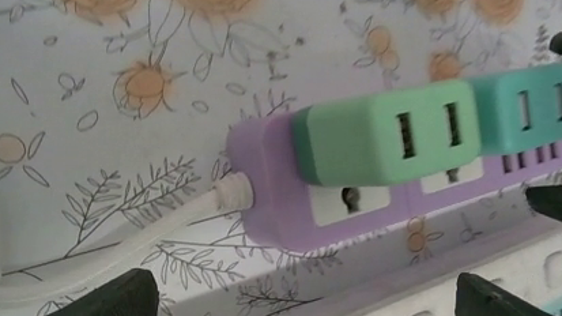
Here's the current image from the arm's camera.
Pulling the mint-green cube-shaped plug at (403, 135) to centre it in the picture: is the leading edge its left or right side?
Left.

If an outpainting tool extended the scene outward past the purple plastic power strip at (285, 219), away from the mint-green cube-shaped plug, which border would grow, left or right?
Left.

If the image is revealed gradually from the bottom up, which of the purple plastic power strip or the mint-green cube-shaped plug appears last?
The mint-green cube-shaped plug.

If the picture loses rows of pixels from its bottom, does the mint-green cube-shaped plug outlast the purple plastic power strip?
Yes.

